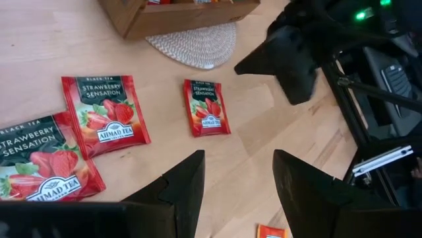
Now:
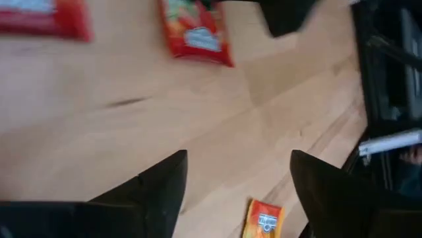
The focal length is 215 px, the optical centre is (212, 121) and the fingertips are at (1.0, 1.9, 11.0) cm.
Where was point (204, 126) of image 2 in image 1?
[216, 177]
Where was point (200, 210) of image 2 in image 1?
[222, 235]
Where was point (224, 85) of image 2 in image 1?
[226, 147]
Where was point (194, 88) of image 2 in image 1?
[207, 154]
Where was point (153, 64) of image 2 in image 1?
[184, 144]
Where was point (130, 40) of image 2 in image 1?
[171, 134]
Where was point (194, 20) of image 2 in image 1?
[205, 111]
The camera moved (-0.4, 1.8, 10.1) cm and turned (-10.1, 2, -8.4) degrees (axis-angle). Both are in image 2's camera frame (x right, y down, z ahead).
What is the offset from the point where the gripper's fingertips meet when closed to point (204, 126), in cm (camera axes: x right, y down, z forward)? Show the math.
Match in image 1: (216, 177)
Lens distortion: small
Without the rotation = (216, 177) rotated by (10.1, -2, 8.4) degrees = (203, 138)
Parallax in y = 138 - 126 = 12 px
Pixels from centre = 138 - 121 = 17 px
Depth = (focal length * move down - pixels from centre * move ahead) / parallax = (215 * 1.8 - 17 * 10.1) / 12 = (387 - 171.7) / 12 = 215.3 / 12 = 17.9 cm
Right of the camera = (x - centre x) * depth / focal length = (204 - 212) * 17.9 / 215 = -0.7 cm
Down from the camera = (y - centre y) * depth / focal length = (126 - 121) * 17.9 / 215 = 0.4 cm
From the fingertips = (right, down, depth) - fingertips = (-0.7, 0.4, 17.9) - (1.0, 1.9, 11.0) = (-1.7, -1.5, 6.9) cm
Between the fingers? no
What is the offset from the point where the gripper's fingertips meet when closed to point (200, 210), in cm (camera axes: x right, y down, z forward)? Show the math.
Match in image 1: (222, 235)
Lens distortion: small, but there's too little parallax to triangulate reliably
Depth ≈ 17.0 cm
Right of the camera = (x - centre x) * depth / focal length = (200 - 212) * 17.0 / 215 = -0.9 cm
Down from the camera = (y - centre y) * depth / focal length = (210 - 121) * 17.0 / 215 = 7.0 cm
From the fingertips = (right, down, depth) - fingertips = (-0.9, 7.0, 17.0) - (1.0, 1.9, 11.0) = (-1.9, 5.1, 6.0) cm
Between the fingers? no
